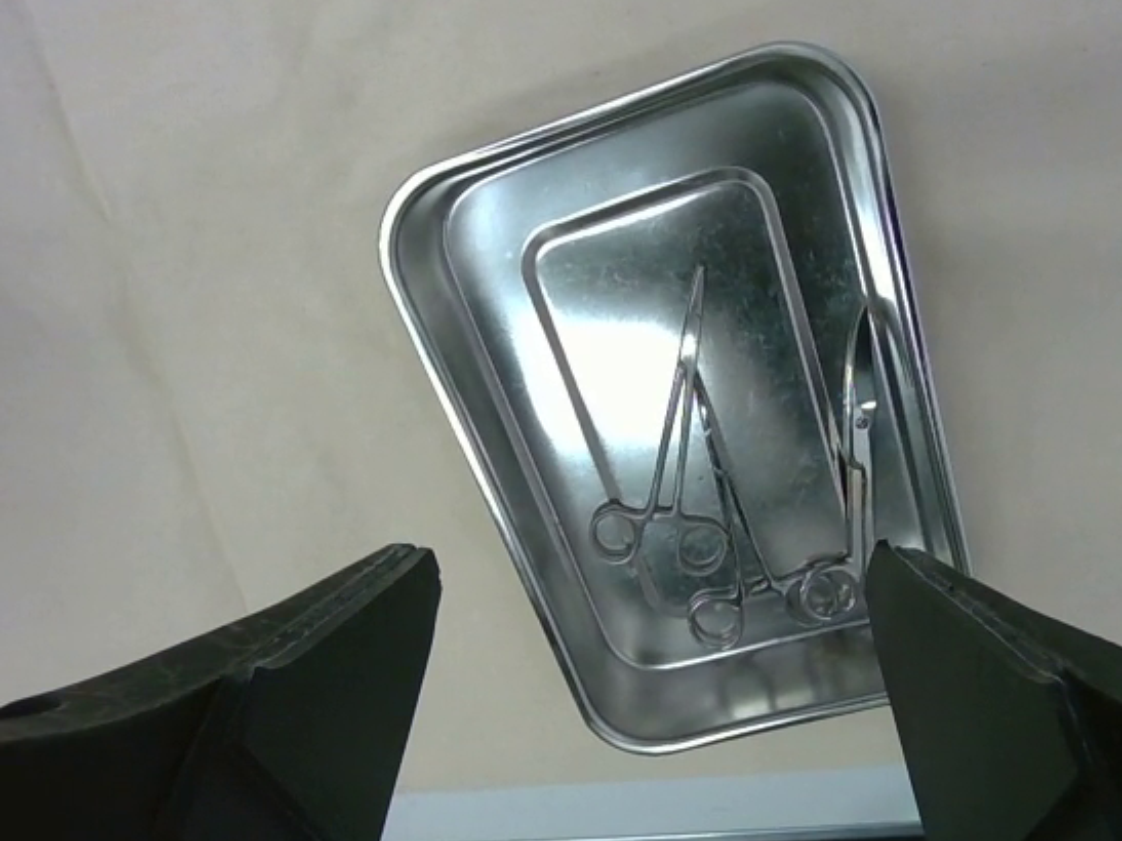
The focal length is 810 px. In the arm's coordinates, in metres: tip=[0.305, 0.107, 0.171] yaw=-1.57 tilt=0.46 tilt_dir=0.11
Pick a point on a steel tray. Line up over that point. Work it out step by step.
Steel tray: pixel (653, 290)
Spot straight below the gripper: (665, 323)
Gap right in the image: about -0.005 m
Gap up in the image: about 0.012 m
Image right, in the arm's axes = (cos(yaw), sin(yaw)) = (cos(-1.57), sin(-1.57)) = (0.001, -1.000)
Image up, in the arm's axes = (-sin(yaw), cos(yaw)) = (1.000, 0.001)
Move = gap right * image right + gap up * image up = -0.005 * (0.001, -1.000) + 0.012 * (1.000, 0.001) = (0.012, 0.005) m
Target = tip + move = (0.305, 0.107) + (0.012, 0.005) = (0.317, 0.112) m
Distance to move = sqrt(0.012^2 + 0.005^2) = 0.013 m
Already lined up (within 0.02 m)? 0.013 < 0.02, so yes
